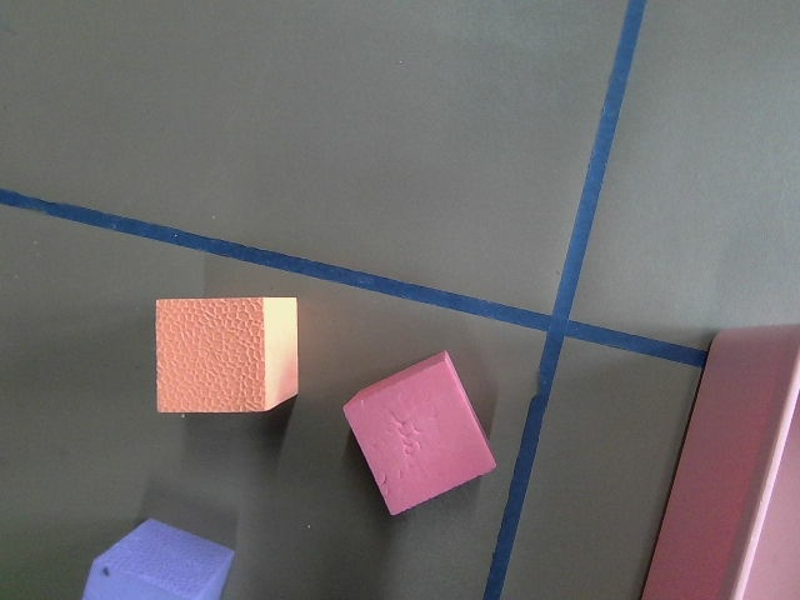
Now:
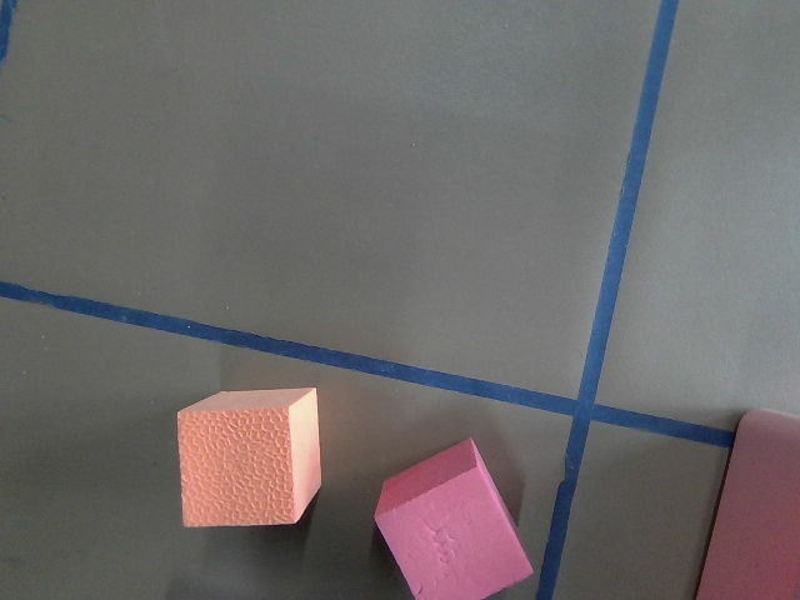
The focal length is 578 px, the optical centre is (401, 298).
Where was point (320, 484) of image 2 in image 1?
[296, 391]
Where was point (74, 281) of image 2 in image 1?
[67, 189]
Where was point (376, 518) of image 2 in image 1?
[345, 409]
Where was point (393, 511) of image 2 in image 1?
[361, 403]
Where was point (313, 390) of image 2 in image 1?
[293, 299]
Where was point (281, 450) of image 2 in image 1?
[255, 339]
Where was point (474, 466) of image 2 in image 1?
[441, 361]
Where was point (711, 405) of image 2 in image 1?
[685, 324]
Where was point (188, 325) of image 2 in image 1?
[175, 233]
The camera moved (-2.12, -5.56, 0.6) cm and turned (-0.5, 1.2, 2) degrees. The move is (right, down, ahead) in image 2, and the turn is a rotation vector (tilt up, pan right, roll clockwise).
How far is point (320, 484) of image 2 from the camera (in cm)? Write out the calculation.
Match in image 1: (296, 391)
Lens distortion: small
Corrected for the turn = (296, 391) rotated by (0.5, -1.2, -2) degrees = (287, 390)
Shift in y = 390 - 484 = -94 px
Pixels from centre = 390 - 298 = 92 px
Depth = (focal length · move down - pixels from centre · move ahead) / shift = (578 · (-5.56) - 92 · 0.6) / (-94) = (-3213.68 - 55.2) / (-94) = -3268.88 / (-94) = 34.8 cm
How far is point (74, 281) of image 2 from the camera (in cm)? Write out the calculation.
Match in image 1: (67, 189)
Lens distortion: small
Corrected for the turn = (67, 189) rotated by (0.5, -1.2, -2) degrees = (46, 194)
Shift in y = 194 - 281 = -87 px
Pixels from centre = 194 - 298 = -104 px
Depth = (focal length · move down - pixels from centre · move ahead) / shift = (578 · (-5.56) - (-104) · 0.6) / (-87) = (-3213.68 - (-62.4)) / (-87) = -3151.28 / (-87) = 36.2 cm
